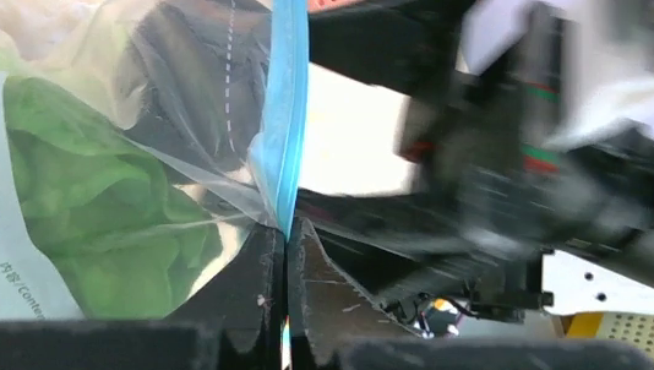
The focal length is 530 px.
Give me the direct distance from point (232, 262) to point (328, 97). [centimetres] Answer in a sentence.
The direct distance between point (232, 262) and point (328, 97) works out to 43.3 cm.
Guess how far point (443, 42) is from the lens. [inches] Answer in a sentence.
The estimated depth of point (443, 42) from the camera is 9.9 in.
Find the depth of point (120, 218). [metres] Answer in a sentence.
The estimated depth of point (120, 218) from the camera is 0.166 m.
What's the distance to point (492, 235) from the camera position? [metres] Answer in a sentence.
In this image, the depth of point (492, 235) is roughly 0.155 m.
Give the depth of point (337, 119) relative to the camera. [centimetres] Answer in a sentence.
Looking through the camera, point (337, 119) is about 53.5 cm away.
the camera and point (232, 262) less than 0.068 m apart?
No
